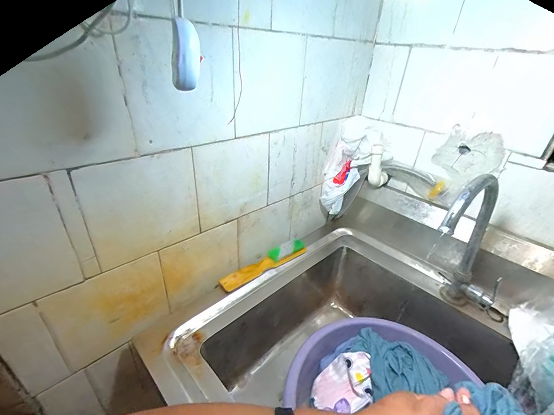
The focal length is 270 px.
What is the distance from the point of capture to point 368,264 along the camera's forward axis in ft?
2.14

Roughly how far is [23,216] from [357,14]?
24.84 inches

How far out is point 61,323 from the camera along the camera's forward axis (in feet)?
1.20

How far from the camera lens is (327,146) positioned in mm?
619

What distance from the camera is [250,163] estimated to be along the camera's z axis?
481 millimetres

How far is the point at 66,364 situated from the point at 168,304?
0.496 ft

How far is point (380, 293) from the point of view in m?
0.65

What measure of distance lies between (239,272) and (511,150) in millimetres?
549

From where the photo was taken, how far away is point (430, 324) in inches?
22.24

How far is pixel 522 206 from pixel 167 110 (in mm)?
618

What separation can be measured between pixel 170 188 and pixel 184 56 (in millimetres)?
212

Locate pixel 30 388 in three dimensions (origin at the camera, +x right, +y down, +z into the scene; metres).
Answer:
(-0.334, 0.245, 0.371)

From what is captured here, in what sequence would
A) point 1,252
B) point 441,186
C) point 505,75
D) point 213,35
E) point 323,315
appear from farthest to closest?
1. point 323,315
2. point 441,186
3. point 505,75
4. point 213,35
5. point 1,252

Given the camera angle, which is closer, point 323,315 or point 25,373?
point 25,373

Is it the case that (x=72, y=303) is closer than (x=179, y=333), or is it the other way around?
(x=72, y=303)

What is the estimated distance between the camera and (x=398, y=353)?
18.68 inches

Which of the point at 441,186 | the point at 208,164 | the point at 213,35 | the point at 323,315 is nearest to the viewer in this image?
the point at 213,35

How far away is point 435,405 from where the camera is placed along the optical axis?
0.29m

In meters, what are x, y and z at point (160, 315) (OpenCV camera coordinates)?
(-0.200, 0.186, 0.472)

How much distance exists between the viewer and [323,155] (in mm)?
625

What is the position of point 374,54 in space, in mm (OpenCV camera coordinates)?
(217, -340, 609)

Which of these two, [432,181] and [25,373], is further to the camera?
[432,181]

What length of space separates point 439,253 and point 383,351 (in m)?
0.26
